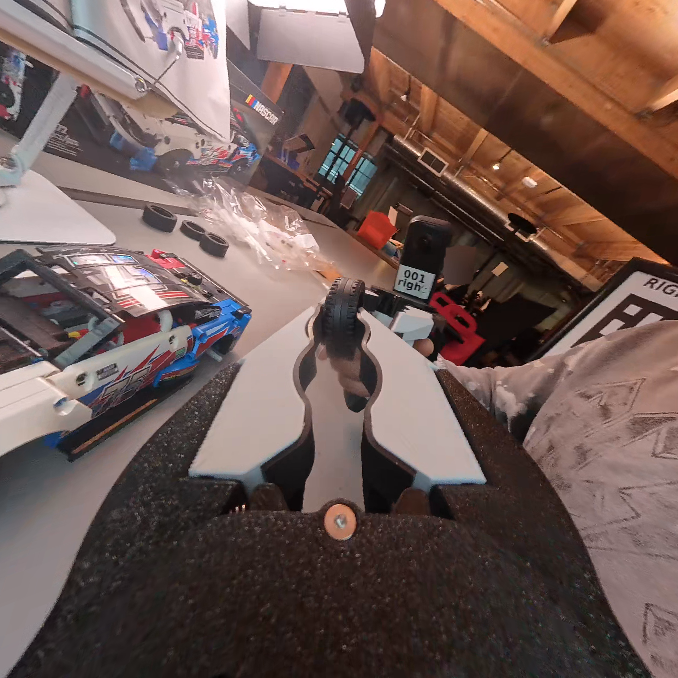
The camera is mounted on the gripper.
[INFO] deeper object, pixel (653, 136) vs the grey table at (256, 279): pixel (653, 136)
[INFO] deeper object, the small black tire at (343, 306) vs pixel (566, 359): pixel (566, 359)
[INFO] deeper object, pixel (580, 163) vs pixel (134, 485): pixel (580, 163)
[INFO] deeper object, pixel (498, 323) vs pixel (23, 9): pixel (498, 323)
[INFO] depth reading for pixel (36, 594) (inches): 4.6
[INFO] spatial distance the small black tire at (343, 306) to the grey table at (256, 279) (inches): 16.2
[INFO] est. distance pixel (653, 136) to pixel (23, 9) (inches): 184.9
